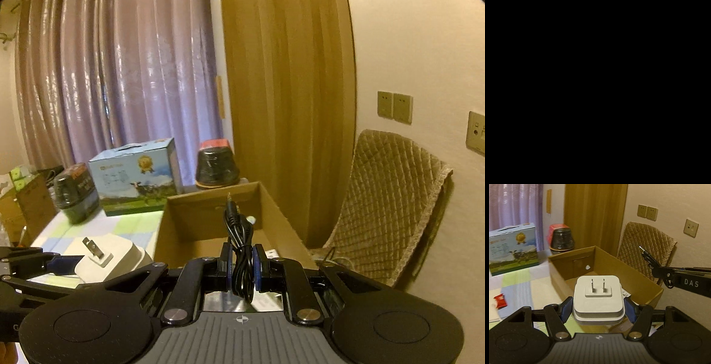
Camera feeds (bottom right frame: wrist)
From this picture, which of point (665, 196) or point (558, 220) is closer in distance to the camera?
point (665, 196)

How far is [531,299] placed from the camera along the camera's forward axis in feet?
1.33

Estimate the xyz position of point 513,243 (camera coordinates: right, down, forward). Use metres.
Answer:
(-0.385, -0.132, 0.452)

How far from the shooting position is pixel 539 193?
1076 mm

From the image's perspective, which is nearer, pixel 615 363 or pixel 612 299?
pixel 615 363

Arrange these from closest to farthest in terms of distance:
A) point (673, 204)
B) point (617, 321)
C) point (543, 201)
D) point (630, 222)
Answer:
1. point (617, 321)
2. point (673, 204)
3. point (630, 222)
4. point (543, 201)

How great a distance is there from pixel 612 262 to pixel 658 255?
406mm

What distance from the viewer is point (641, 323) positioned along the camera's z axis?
74 mm

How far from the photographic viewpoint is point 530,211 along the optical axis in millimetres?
1123

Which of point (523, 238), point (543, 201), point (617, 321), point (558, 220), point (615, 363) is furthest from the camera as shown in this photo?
point (543, 201)

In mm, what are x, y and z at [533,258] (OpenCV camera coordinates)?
(-326, -75, 547)

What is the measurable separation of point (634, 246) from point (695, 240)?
438 mm

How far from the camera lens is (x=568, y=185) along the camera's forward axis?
0.58m

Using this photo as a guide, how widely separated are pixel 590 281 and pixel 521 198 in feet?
4.77

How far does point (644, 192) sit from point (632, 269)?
0.68 metres

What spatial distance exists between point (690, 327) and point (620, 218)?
1018 millimetres

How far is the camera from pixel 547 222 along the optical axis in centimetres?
106.1

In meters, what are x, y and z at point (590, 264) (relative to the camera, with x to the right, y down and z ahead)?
(-0.042, -0.043, 0.558)

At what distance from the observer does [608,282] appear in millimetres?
153

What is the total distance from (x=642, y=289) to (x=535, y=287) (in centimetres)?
40.3

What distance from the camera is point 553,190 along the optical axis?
30.30 inches

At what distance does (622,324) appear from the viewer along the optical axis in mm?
233

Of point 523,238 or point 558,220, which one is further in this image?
point 558,220
